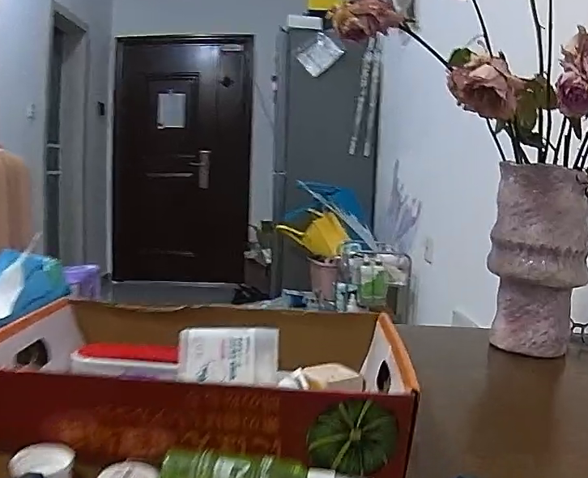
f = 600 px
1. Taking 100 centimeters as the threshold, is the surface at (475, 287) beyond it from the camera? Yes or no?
yes
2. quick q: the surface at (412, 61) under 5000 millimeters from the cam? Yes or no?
yes
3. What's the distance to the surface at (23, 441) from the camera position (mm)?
roughly 377 millimeters
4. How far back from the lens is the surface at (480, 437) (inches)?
roughly 18.2 inches
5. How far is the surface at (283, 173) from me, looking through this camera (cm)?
roughly 328.9 centimeters
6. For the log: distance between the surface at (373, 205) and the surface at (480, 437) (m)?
roughly 2.868 meters
